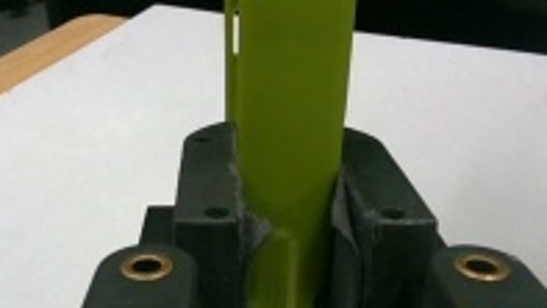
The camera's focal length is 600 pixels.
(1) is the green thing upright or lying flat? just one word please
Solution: upright
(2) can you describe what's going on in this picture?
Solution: a green object is standing between two dark gripper jaws. behind it there's a plain white surface, with a bit of light wood and a dark background beyond.
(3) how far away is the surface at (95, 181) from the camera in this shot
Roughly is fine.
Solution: 358 millimetres.
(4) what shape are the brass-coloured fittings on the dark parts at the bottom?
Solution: round rings with a hole in the middle
